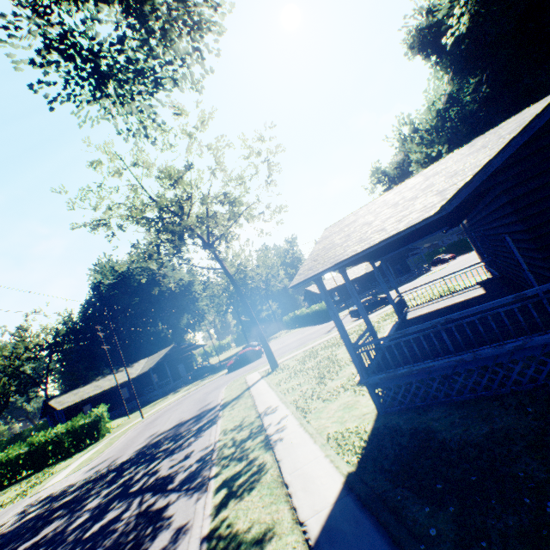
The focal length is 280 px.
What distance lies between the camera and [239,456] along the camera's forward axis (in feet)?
30.1

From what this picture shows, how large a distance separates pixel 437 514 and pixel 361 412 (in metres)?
4.39

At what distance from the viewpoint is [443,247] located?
196 ft

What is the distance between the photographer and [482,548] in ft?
11.7

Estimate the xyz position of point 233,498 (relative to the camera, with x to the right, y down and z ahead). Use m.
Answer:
(-1.06, 5.67, 6.99)

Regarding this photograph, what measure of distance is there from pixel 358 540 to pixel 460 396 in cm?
443

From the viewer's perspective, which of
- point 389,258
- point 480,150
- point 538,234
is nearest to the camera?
point 538,234

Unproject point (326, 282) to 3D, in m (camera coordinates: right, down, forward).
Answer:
(10.69, 1.50, 56.53)

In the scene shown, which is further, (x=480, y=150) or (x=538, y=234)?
(x=480, y=150)

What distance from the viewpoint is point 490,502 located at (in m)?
4.12

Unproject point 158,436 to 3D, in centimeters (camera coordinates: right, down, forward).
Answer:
(-744, 1030, 1758)

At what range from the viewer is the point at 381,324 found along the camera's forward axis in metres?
20.6

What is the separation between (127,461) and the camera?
14898 mm

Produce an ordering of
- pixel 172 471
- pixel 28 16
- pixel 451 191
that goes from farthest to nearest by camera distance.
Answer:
pixel 28 16 → pixel 172 471 → pixel 451 191

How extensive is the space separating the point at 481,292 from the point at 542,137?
8772 mm

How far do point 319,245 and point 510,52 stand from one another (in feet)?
55.4

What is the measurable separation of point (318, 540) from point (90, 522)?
9480mm

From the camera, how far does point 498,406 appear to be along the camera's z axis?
612 cm

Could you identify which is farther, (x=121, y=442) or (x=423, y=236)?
(x=121, y=442)

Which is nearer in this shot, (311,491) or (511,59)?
(311,491)

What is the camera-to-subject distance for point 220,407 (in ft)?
56.6

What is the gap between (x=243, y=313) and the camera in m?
71.6

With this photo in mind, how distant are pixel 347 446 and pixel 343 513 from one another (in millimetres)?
2102
